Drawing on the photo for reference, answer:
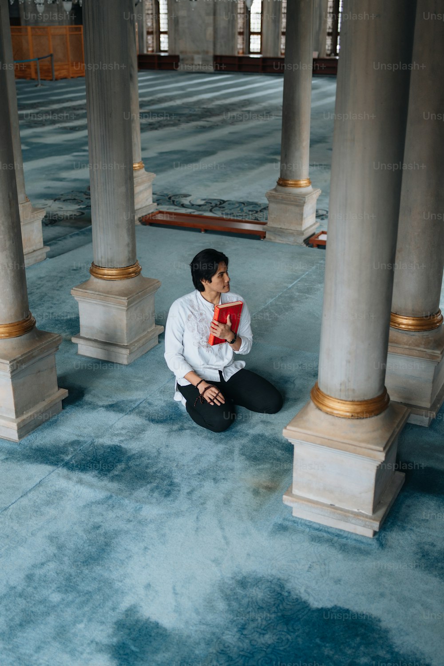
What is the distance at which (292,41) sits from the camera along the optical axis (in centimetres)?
816

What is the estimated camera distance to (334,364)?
12.5 feet

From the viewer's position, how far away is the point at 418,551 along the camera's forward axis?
12.4ft

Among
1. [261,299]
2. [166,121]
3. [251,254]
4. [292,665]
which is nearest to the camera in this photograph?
[292,665]

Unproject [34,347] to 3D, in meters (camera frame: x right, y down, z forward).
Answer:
(-1.22, 0.10, 4.76)

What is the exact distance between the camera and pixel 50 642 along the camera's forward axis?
10.6 ft

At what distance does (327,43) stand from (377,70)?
31.1 metres

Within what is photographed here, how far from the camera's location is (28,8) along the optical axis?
29.7 metres

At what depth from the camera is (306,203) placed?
8.96 meters

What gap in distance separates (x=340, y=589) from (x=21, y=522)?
5.74ft

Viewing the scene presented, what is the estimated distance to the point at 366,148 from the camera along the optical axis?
11.0 ft

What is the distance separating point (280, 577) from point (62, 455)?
5.62ft

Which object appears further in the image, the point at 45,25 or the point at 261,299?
the point at 45,25

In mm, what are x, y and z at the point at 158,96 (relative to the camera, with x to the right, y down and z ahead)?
(-2111, -7903, 24375)

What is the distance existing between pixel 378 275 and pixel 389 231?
0.22 meters

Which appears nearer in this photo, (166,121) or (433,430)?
(433,430)

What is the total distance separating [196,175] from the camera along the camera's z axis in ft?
42.1

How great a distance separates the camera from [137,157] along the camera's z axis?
982 cm

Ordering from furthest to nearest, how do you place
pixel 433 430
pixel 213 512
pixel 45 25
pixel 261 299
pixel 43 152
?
1. pixel 45 25
2. pixel 43 152
3. pixel 261 299
4. pixel 433 430
5. pixel 213 512

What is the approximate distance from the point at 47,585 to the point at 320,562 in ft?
4.45

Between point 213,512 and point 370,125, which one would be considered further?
point 213,512

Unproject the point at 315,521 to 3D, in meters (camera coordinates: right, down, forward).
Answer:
(0.51, 1.04, 4.02)

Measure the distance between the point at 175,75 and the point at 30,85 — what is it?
22.1 feet
